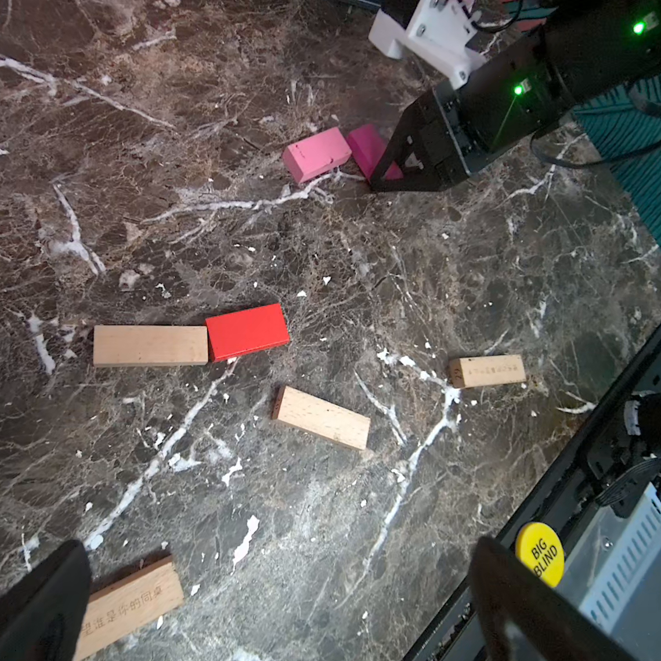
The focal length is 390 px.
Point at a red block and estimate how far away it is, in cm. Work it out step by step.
Location: (246, 332)
Edges: (208, 340), (286, 323)
Size in the image = sqrt((286 - 208)^2 + (340 - 323)^2) = 80 px
Actual size ≈ 6.1 cm
Distance = focal length * actual size / size in the image = 390 * 6.1 / 80 = 29.7 cm
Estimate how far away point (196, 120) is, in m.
0.336
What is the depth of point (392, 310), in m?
0.358
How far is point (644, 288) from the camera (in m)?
0.489
